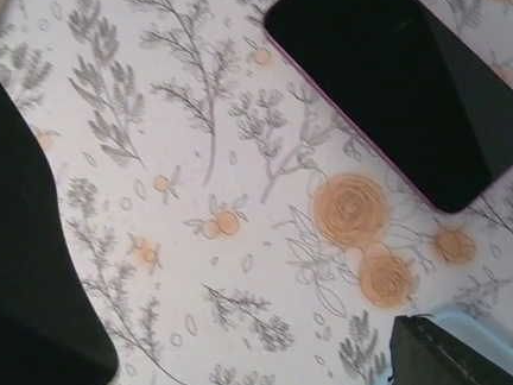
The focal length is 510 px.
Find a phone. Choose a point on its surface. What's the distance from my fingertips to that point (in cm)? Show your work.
Where the fingertips would meet: at (231, 351), depth ≈ 9.5 cm
Phone: at (419, 94), depth ≈ 26.3 cm
Ahead = object depth - fingertip depth = 26.3 - 9.5 = 16.8 cm
Right of the fingertips ≈ 10.1 cm
Down from the fingertips ≈ -7.3 cm
Total distance = sqrt(ahead^2 + right^2 + down^2) = sqrt(16.8^2 + 10.1^2 + (-7.3)^2) = 20.9 cm
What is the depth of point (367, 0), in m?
0.270
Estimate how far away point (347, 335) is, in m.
0.266
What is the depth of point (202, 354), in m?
0.274
